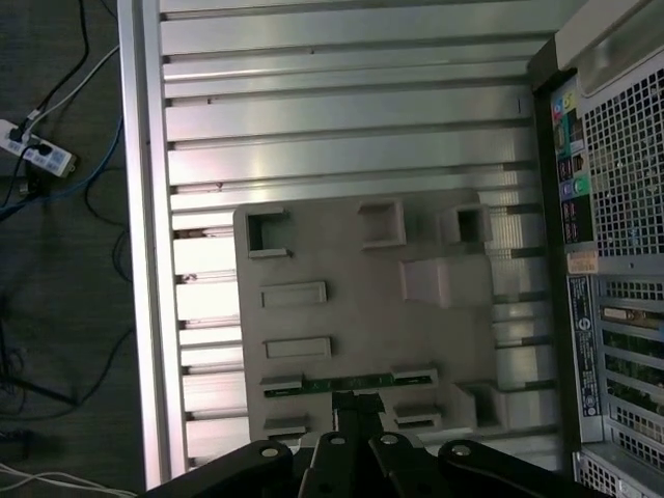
Determine whether the spot at <442, 351> is positioned at a distance of less than 16 centimetres from the camera. True or false?
False
Depth estimate for the spot at <303, 122>, please. In cm, please. Reply in plain English.
I'd say 36.8 centimetres.
How far into the scene is the thin green ram strip near <312, 385>, counting from the camera, in cm? Reply in plain English.
The thin green ram strip near <312, 385> sits about 34.3 centimetres away.
From the spot at <303, 122>, how far is the thin green ram strip near <312, 385>, in cm? Reply in plain English.
My estimate is 22.9 centimetres.
Need depth of the spot at <211, 50> from the camera. In cm, please. Reply in plain English.
Its depth is about 36.8 centimetres.
